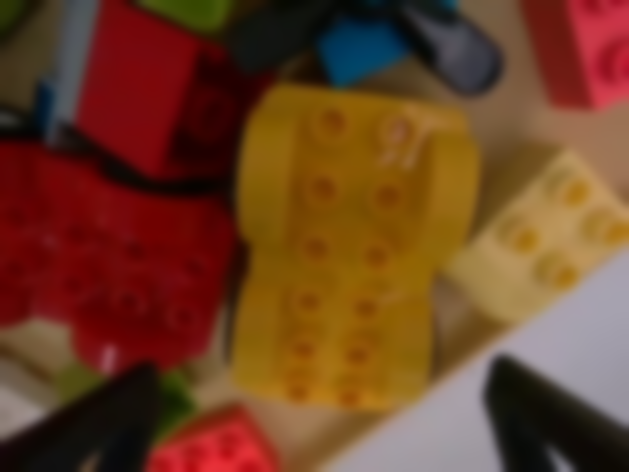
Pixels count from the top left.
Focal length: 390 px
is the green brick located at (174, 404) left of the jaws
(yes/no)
yes

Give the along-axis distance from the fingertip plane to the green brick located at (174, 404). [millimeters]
approximately 27 mm

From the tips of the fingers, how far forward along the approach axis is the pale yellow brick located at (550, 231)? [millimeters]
approximately 21 mm

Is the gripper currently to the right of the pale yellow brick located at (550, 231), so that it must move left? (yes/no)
no

